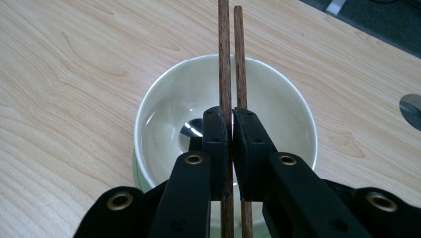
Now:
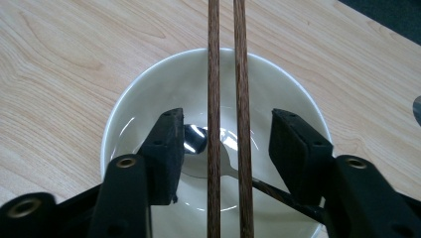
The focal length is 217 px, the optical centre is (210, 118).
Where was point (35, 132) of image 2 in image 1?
[73, 126]
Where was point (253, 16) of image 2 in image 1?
[253, 30]
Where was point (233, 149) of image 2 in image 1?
hidden
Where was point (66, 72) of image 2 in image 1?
[97, 79]
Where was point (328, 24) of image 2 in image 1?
[320, 35]
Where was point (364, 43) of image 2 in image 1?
[354, 50]
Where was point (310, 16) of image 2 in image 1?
[304, 28]
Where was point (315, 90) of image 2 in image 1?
[309, 91]
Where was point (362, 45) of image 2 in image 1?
[352, 52]
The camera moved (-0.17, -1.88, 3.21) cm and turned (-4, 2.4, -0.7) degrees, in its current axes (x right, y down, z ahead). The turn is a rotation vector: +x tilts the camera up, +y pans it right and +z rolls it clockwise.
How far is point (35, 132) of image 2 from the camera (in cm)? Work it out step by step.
Same point in image 1: (73, 126)
Lens distortion: small
Without the rotation = (73, 126) rotated by (4, -2.4, 0.7) degrees = (60, 109)
Parallax in x = 60 - 35 = 25 px
Pixels from centre = 60 - 210 = -150 px
Depth = (focal length · move right - pixels from centre · move ahead) / parallax = (217 · (-0.17) - (-150) · 3.21) / 25 = (-36.89 - (-481.5)) / 25 = 444.61 / 25 = 17.8 cm
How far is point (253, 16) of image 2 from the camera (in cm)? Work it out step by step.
Same point in image 1: (253, 30)
Lens distortion: small
Without the rotation = (253, 30) rotated by (4, -2.4, 0.7) degrees = (246, 13)
Parallax in x = 246 - 253 = -7 px, too small to triangulate
Estimated depth ≈ 23.9 cm
